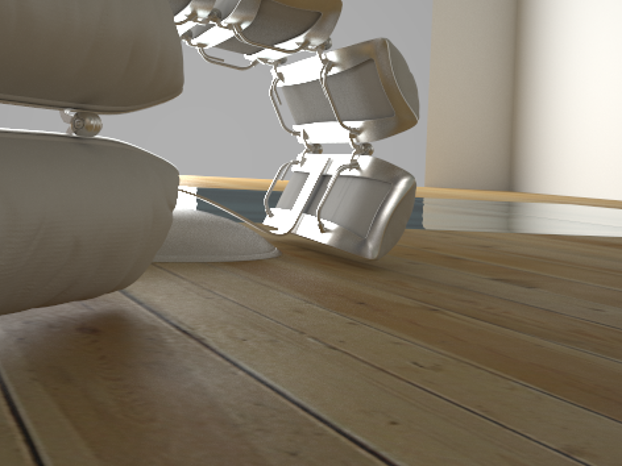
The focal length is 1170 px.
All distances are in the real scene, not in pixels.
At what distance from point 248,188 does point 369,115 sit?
141 inches

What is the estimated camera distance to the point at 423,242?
2147mm

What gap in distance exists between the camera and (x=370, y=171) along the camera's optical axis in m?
1.56

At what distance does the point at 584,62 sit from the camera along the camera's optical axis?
7552 mm

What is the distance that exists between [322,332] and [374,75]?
636 mm

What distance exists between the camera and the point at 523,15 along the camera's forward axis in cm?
824

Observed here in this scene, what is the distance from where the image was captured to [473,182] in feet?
27.2

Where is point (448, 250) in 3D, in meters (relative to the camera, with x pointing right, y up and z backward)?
(0.23, -0.03, -1.98)

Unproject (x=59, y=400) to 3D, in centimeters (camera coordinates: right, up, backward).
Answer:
(-14, -9, -63)

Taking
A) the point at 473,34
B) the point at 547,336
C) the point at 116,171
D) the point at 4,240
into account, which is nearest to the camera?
the point at 4,240

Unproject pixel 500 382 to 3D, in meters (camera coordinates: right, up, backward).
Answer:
(0.12, -0.10, -0.78)

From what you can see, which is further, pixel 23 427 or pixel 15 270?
pixel 15 270

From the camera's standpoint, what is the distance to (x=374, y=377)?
0.77 meters

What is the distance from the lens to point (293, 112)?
6.41ft

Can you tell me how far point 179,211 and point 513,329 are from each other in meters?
0.71

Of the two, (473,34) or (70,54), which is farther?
(473,34)

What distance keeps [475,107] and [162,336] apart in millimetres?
7548

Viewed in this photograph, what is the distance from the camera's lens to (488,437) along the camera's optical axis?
2.04 feet

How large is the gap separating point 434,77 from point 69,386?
762 centimetres

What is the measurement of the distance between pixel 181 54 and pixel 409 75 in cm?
58

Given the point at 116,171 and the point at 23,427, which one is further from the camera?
the point at 116,171

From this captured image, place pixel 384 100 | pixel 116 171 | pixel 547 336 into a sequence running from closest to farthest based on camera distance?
pixel 116 171
pixel 547 336
pixel 384 100

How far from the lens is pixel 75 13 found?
0.79 meters
